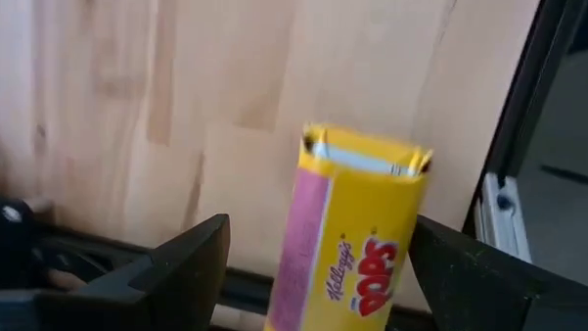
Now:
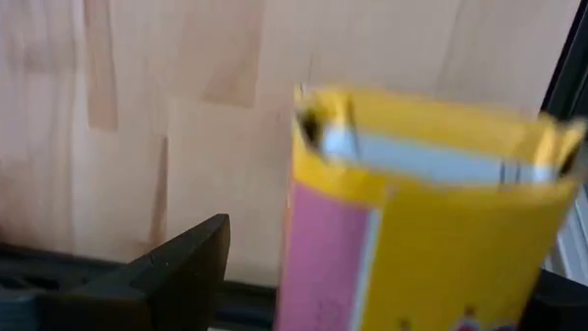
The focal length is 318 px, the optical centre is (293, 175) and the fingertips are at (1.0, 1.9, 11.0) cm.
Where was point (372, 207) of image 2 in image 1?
[329, 177]
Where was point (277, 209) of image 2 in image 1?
[282, 210]
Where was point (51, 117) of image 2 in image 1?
[118, 131]
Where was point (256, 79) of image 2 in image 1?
[277, 113]
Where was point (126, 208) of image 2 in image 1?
[166, 205]
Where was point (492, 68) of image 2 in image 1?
[452, 114]
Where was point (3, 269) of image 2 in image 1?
[68, 247]
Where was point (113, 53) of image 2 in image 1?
[171, 87]
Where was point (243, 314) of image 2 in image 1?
[250, 295]
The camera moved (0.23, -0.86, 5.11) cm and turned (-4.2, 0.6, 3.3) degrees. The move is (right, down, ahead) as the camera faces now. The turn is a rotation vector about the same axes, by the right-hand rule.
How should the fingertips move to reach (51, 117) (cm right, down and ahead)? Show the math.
Match in image 1: (118, 131)
Lens distortion: small
Corrected for the turn = (118, 131) rotated by (4.2, -0.6, -3.3) degrees = (109, 117)
Parallax in x = 109 - 51 = 58 px
Pixels from centre = 109 - 293 = -184 px
Depth = (focal length * move right - pixels from centre * move ahead) / parallax = (318 * 0.23 - (-184) * 5.11) / 58 = (73.14 - (-940.24)) / 58 = 1013.38 / 58 = 17.5 cm
Right of the camera: about -13.5 cm
Down from the camera: about -3.2 cm
From the fingertips = (right, down, depth) - fingertips = (-13.5, -3.2, 17.5) - (1.0, 1.9, 11.0) = (-14.5, -5.1, 6.5) cm
Between the fingers? no
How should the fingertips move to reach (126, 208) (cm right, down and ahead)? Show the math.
Match in image 1: (166, 205)
Lens distortion: small
Corrected for the turn = (166, 205) rotated by (4.2, -0.6, -3.3) degrees = (164, 189)
Parallax in x = 164 - 126 = 38 px
Pixels from centre = 164 - 293 = -129 px
Depth = (focal length * move right - pixels from centre * move ahead) / parallax = (318 * 0.23 - (-129) * 5.11) / 38 = (73.14 - (-659.19)) / 38 = 732.33 / 38 = 19.3 cm
Right of the camera = (x - centre x) * depth / focal length = (126 - 293) * 19.3 / 318 = -10.1 cm
Down from the camera = (y - centre y) * depth / focal length = (208 - 175) * 19.3 / 318 = 2.0 cm
From the fingertips = (right, down, depth) - fingertips = (-10.1, 2.0, 19.3) - (1.0, 1.9, 11.0) = (-11.1, 0.1, 8.3) cm
Between the fingers? no
